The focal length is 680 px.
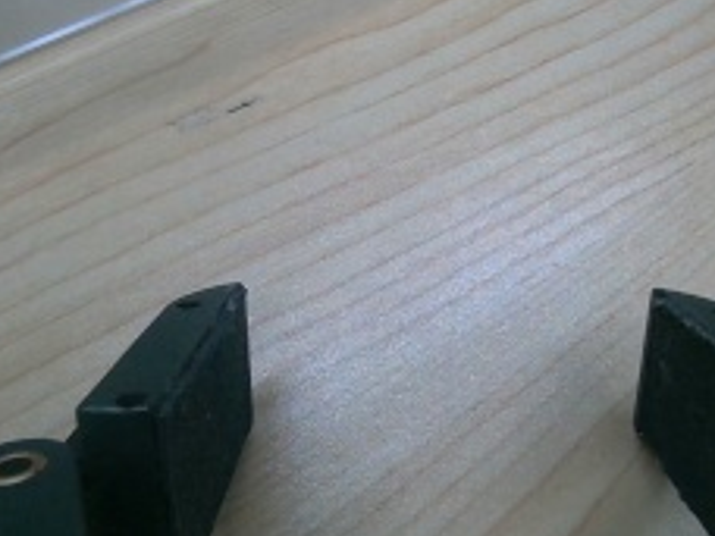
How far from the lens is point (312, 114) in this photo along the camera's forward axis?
0.142 meters

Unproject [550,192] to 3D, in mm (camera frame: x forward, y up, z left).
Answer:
(130, 14, -37)

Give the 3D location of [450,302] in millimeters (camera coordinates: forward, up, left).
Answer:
(118, -6, -16)

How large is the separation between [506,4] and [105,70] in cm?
9.2

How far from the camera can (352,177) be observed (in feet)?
0.437

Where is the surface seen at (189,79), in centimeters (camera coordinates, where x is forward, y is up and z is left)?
(14.8, 4.0, 3.6)

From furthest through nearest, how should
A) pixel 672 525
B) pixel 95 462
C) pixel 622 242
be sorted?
pixel 622 242
pixel 672 525
pixel 95 462

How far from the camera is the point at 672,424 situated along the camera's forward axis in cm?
8.2

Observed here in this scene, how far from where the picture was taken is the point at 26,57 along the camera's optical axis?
0.152 m

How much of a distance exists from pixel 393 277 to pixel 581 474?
4.6 cm

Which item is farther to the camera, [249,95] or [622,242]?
[249,95]

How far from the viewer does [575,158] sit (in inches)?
5.31

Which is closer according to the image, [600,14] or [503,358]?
[503,358]

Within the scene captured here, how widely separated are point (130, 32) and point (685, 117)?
0.122 metres

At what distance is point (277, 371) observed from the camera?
0.111 metres

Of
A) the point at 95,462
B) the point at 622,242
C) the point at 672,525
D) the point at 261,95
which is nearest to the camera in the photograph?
the point at 95,462

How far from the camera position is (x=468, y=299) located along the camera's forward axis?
0.387ft

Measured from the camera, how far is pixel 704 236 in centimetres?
12.4

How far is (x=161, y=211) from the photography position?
0.129m

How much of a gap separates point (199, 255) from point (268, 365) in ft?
0.085

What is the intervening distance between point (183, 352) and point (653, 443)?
7.1cm

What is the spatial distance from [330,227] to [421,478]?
49mm

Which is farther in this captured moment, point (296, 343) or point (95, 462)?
point (296, 343)
